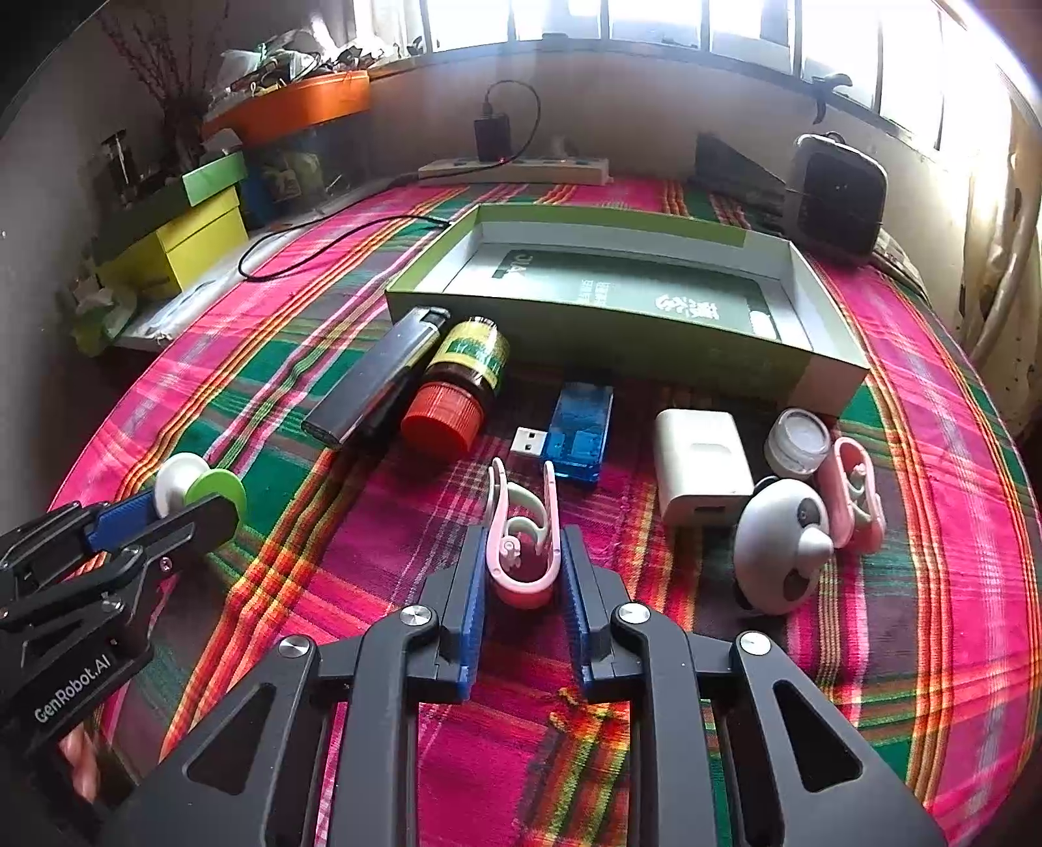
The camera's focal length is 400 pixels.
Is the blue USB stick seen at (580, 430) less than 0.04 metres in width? Yes.
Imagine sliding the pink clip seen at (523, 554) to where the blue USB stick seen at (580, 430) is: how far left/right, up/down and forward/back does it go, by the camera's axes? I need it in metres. 0.021 metres to the right, 0.036 metres up, 0.034 metres forward.
